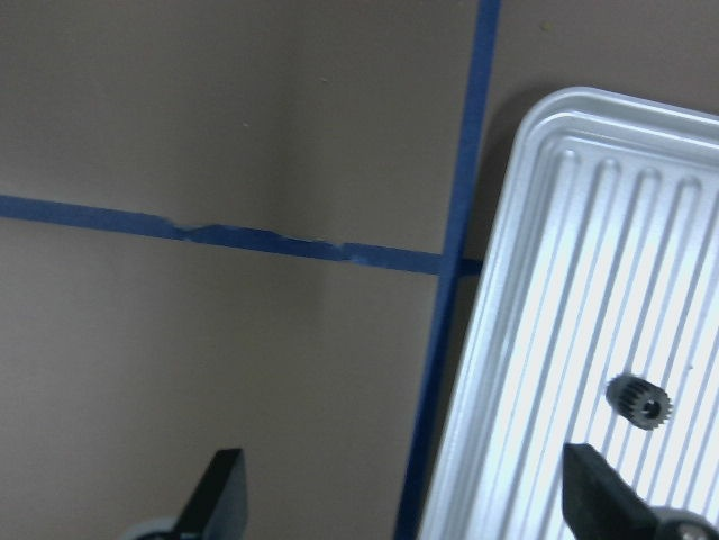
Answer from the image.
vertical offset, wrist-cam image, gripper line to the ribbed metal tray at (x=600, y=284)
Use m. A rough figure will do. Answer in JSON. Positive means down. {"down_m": -0.04}
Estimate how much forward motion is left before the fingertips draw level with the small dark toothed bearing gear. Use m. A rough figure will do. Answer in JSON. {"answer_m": 0.09}
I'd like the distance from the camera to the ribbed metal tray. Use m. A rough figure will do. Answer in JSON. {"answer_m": 0.25}
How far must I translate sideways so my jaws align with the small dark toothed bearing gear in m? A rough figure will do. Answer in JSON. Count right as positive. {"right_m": 0.12}
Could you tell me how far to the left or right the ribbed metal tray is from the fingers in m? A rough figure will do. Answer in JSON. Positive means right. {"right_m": 0.10}
